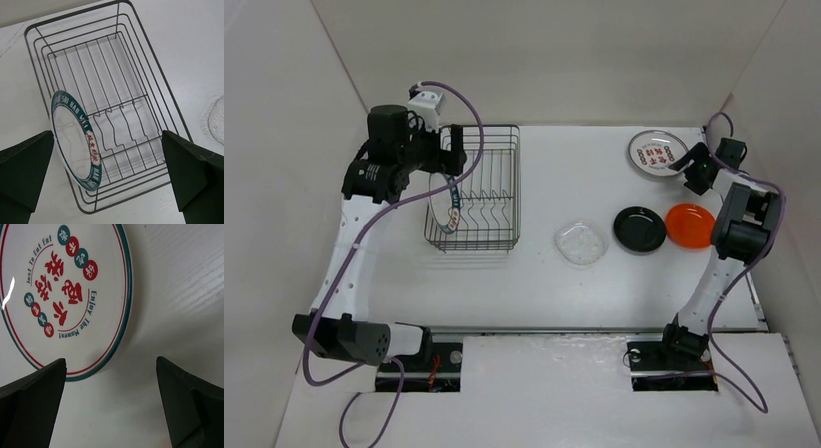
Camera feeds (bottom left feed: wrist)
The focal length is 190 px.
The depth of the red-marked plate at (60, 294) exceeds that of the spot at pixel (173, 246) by 8 centimeters.
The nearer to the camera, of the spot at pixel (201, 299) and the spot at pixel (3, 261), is the spot at pixel (201, 299).
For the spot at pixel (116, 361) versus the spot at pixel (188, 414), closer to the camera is the spot at pixel (188, 414).
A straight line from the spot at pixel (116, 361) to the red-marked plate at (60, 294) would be 10 centimeters long.
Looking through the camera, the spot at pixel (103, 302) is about 17 centimeters away.
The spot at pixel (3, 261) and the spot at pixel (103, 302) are 15 centimeters apart.
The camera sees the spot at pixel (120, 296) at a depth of 16 centimeters.
